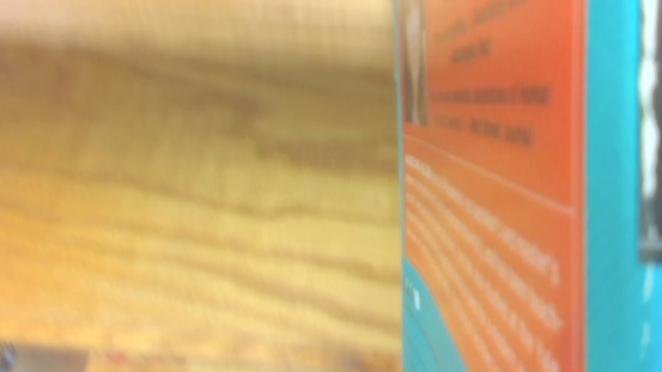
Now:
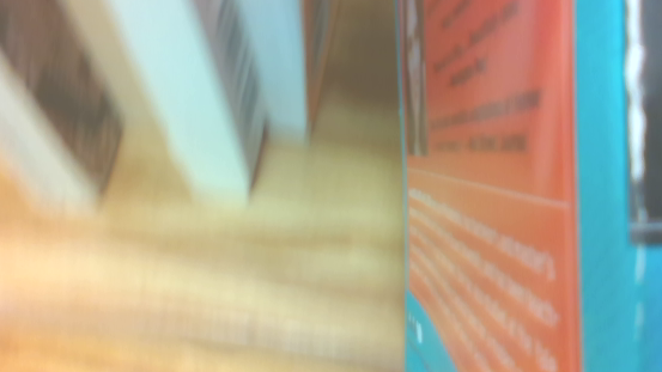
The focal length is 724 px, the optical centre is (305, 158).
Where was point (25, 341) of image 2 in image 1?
[70, 214]
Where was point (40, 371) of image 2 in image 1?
[85, 240]
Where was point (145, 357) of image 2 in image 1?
[186, 223]
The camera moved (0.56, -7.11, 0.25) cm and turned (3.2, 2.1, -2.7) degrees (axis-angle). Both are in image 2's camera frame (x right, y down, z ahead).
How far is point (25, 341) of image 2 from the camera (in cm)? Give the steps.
Match in image 1: (70, 214)
Lens distortion: small
Without the rotation = (70, 214) rotated by (-3.2, -2.1, 2.7) degrees = (36, 244)
Parallax in y = 244 − 341 = -97 px
Pixels from centre = 244 − 158 = 86 px
Depth = (focal length × move down − pixels from centre × move ahead) / parallax = (724 × (-7.11) − 86 × 0.25) / (-97) = (-5147.64 − 21.5) / (-97) = -5169.14 / (-97) = 53.3 cm
